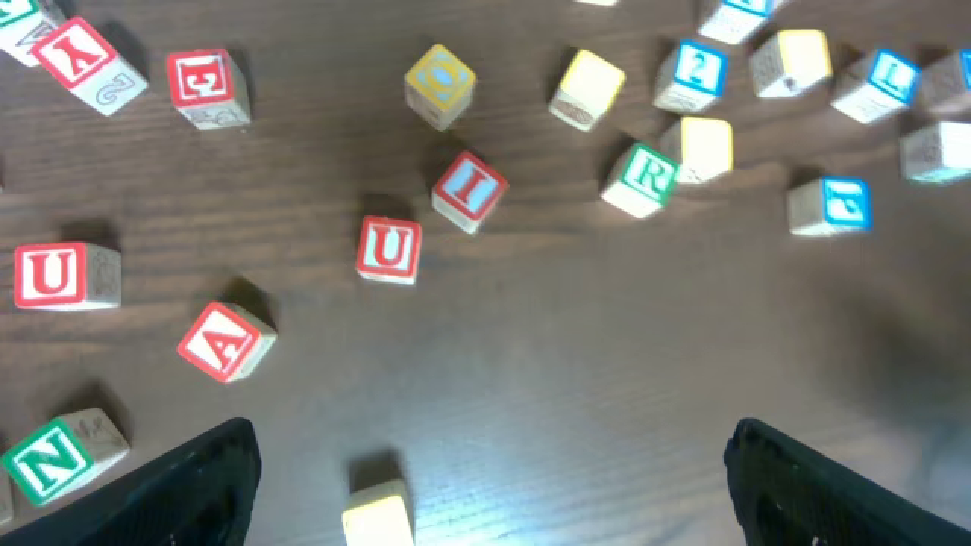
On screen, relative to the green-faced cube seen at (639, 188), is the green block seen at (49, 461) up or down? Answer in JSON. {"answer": "down"}
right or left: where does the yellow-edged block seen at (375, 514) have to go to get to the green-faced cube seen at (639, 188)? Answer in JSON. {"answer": "right"}
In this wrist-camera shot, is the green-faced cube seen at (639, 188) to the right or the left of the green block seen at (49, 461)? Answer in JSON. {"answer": "right"}
